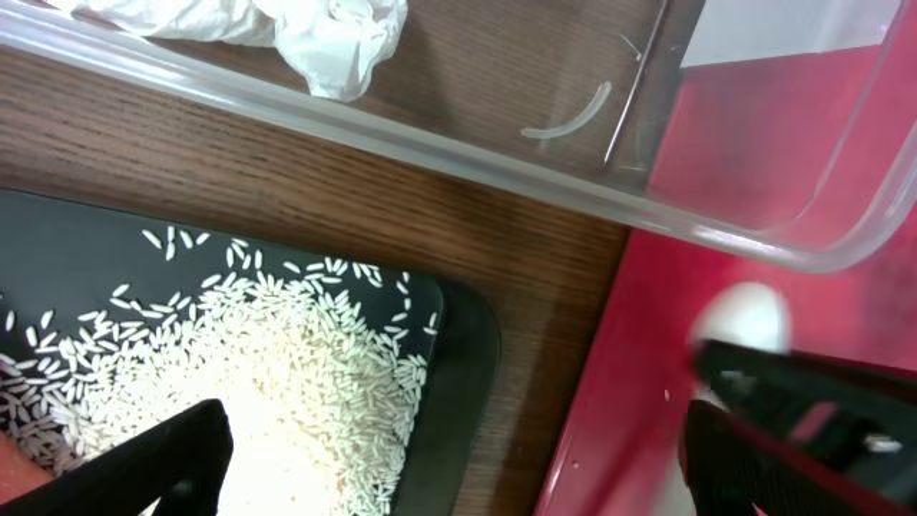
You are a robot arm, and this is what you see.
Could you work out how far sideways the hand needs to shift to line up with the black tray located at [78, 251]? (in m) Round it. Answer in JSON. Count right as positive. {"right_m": -0.12}
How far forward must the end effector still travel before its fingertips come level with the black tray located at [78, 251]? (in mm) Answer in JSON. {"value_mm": 63}
